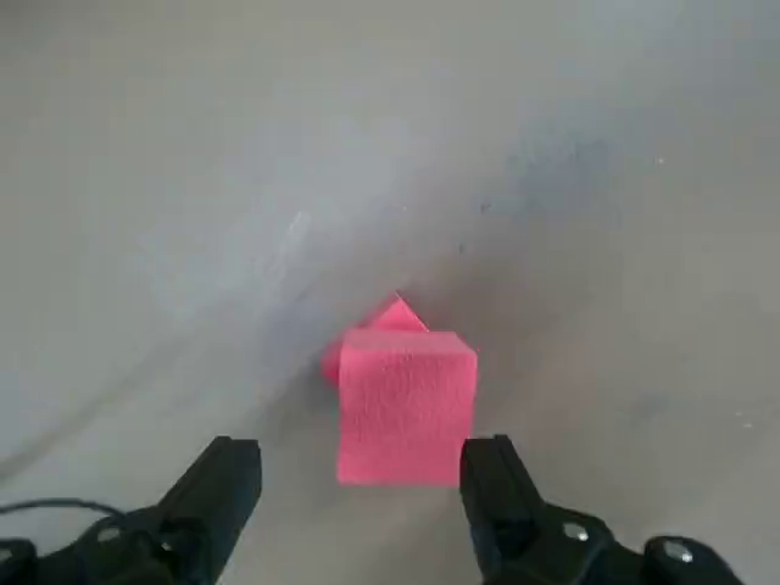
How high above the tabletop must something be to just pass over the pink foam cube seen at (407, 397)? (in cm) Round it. The top of the pink foam cube seen at (407, 397) is 12 cm above the tabletop.
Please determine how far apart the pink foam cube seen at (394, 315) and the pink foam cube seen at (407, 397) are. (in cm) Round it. distance from the pink foam cube seen at (394, 315) to the pink foam cube seen at (407, 397) is roughly 7 cm
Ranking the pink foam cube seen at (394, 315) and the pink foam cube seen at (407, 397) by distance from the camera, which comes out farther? Between the pink foam cube seen at (394, 315) and the pink foam cube seen at (407, 397), the one lying at greater depth is the pink foam cube seen at (394, 315).
